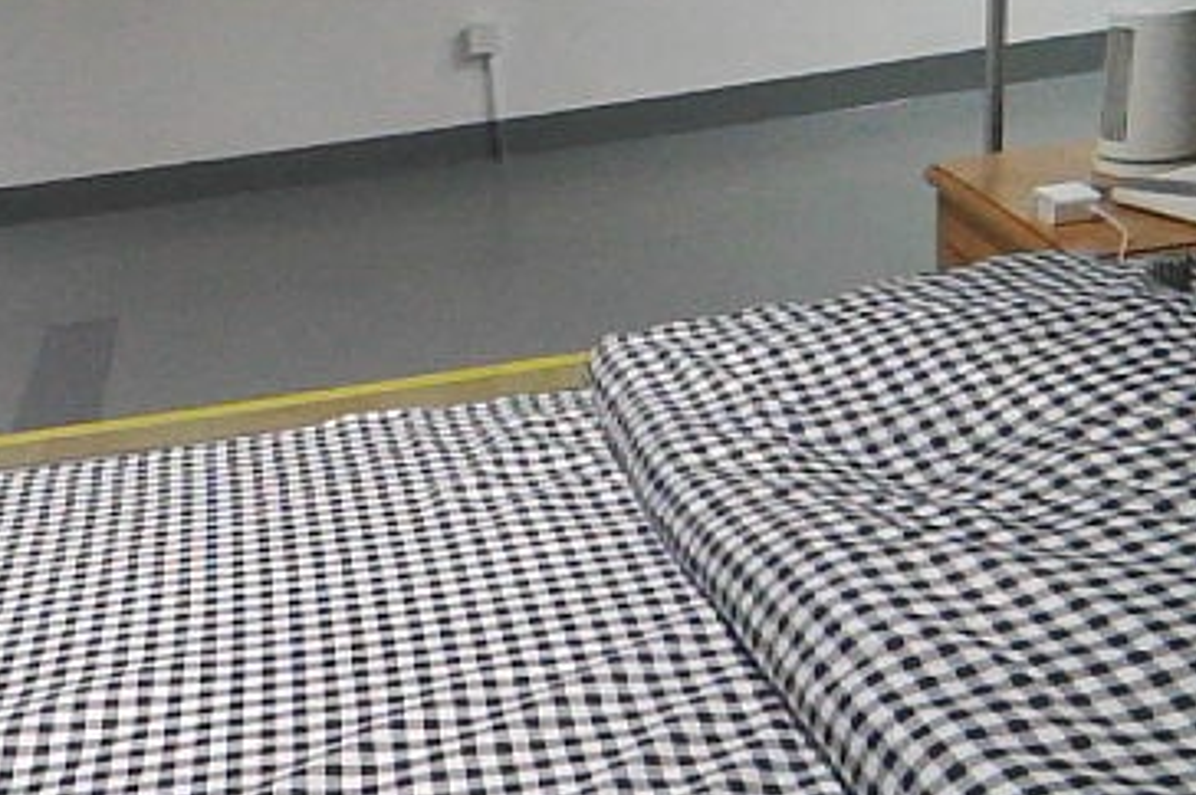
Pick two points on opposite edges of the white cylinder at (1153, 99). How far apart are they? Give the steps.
Actual size ≈ 18.5 cm
Edges: (1153, 1), (1153, 165)
Apparent size = 165 − 1 = 164 px
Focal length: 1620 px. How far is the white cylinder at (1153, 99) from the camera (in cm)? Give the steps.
Depth = focal length × actual size ÷ apparent size = 1620 × 18.5 ÷ 164 = 182.7 cm
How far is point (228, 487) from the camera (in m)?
1.407
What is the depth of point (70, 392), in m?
3.317
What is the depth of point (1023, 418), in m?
1.158
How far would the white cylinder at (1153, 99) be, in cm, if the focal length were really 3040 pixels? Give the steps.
Depth = focal length × actual size ÷ apparent size = 3040 × 18.5 ÷ 164 = 342.9 cm
